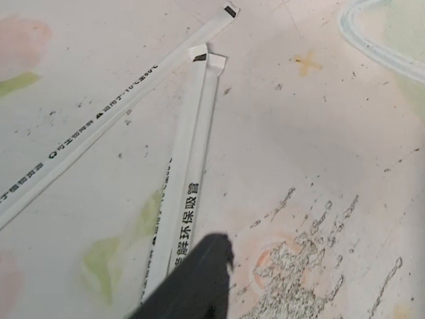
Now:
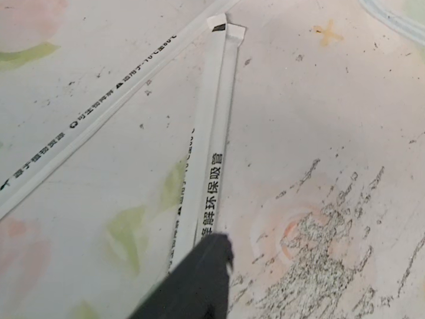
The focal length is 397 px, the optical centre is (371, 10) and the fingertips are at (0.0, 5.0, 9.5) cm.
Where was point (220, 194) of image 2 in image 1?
[195, 223]
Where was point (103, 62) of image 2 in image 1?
[84, 92]
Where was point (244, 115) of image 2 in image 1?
[222, 144]
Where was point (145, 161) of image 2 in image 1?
[122, 190]
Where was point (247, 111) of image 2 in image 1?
[225, 140]
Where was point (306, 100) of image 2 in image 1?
[284, 129]
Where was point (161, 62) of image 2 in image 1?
[141, 92]
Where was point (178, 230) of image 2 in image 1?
[152, 260]
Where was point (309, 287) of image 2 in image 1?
[280, 316]
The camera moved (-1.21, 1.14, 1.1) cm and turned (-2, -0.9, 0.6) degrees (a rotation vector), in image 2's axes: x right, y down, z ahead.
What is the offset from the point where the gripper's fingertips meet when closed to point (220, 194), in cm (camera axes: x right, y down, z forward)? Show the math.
Match in image 1: (195, 223)
Lens distortion: small, but non-square pixels can throw off triangulation
Depth ≈ 23.1 cm
Right of the camera ≈ -8.8 cm
Down from the camera ≈ 9.9 cm
From the fingertips = (right, down, depth) − fingertips = (-8.8, 9.9, 23.1) − (0.0, 5.0, 9.5) = (-8.8, 4.9, 13.6) cm
Between the fingers? no
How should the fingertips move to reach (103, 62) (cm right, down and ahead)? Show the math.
Match in image 1: (84, 92)
Lens distortion: small, but non-square pixels can throw off triangulation
Depth ≈ 24.6 cm
Right of the camera ≈ -16.6 cm
Down from the camera ≈ 3.0 cm
From the fingertips = (right, down, depth) − fingertips = (-16.6, 3.0, 24.6) − (0.0, 5.0, 9.5) = (-16.6, -2.0, 15.1) cm
Between the fingers? no
